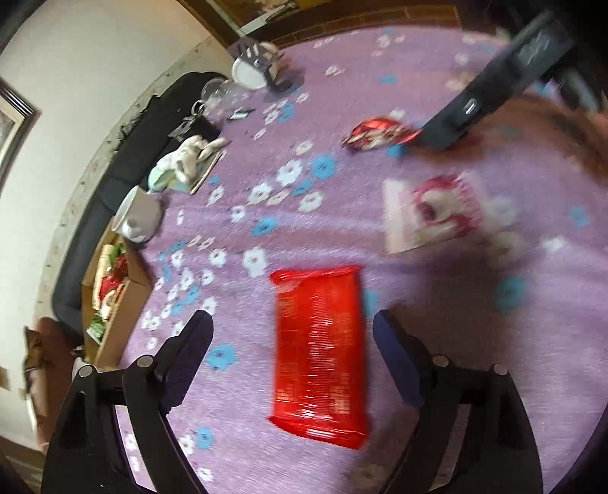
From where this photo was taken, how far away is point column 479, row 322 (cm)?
Looks like 9.3 cm.
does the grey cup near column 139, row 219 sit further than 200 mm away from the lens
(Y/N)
Y
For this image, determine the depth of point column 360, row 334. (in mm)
Close to 123 mm.
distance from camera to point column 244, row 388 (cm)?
14.6 cm or so.
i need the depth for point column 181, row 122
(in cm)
Depth: 108.5 cm.
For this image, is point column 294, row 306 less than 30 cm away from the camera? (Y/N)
Y
